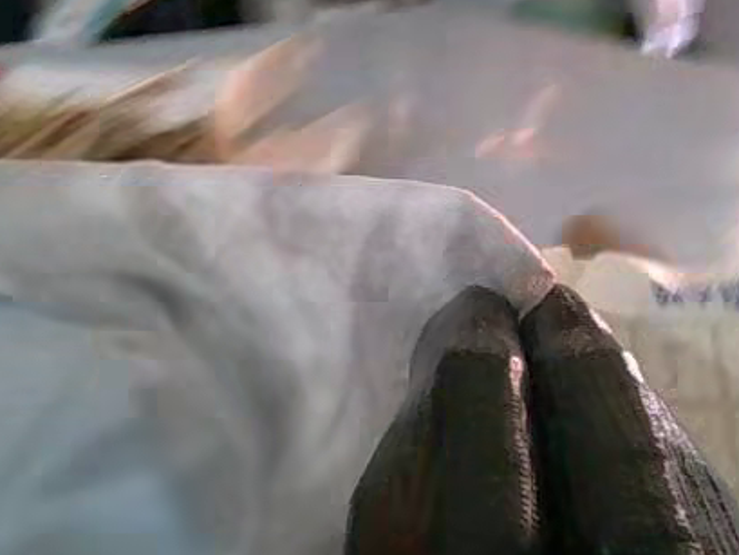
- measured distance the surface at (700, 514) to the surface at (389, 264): 59 mm.
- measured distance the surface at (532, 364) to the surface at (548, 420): 9 mm.
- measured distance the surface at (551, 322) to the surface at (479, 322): 8 mm.
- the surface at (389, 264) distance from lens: 107 mm.
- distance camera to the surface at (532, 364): 75 mm.
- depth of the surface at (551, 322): 81 mm.
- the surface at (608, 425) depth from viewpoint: 63 mm.
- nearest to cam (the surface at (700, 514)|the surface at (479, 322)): The surface at (700, 514).
